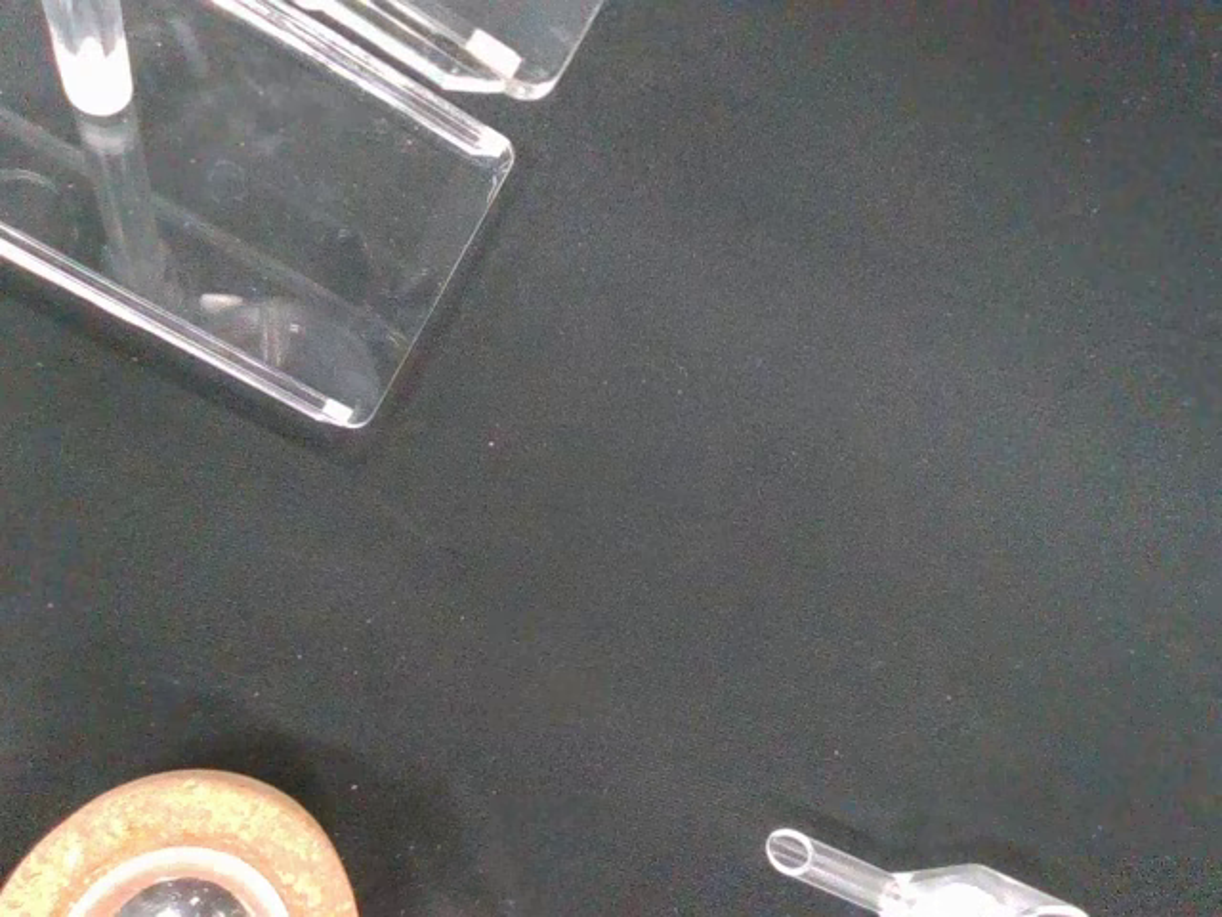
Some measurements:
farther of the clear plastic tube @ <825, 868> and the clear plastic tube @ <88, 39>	clear plastic tube @ <825, 868>
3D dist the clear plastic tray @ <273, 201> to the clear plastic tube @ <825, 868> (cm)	24
